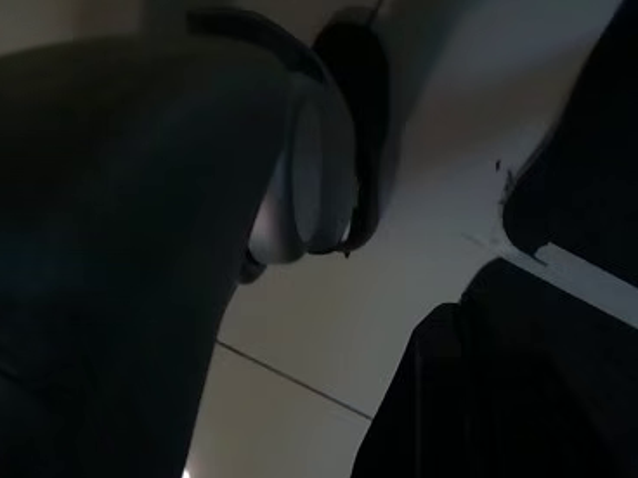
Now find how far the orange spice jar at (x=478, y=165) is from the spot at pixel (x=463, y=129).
not visible
More than 140 centimeters between the camera and the spot at pixel (x=560, y=236)? Yes or no?
no
Camera distance of the tiled floor at (x=545, y=16)?
53.1 centimeters
What distance separates the spot at pixel (x=371, y=267) from the camera?
61.8 centimeters
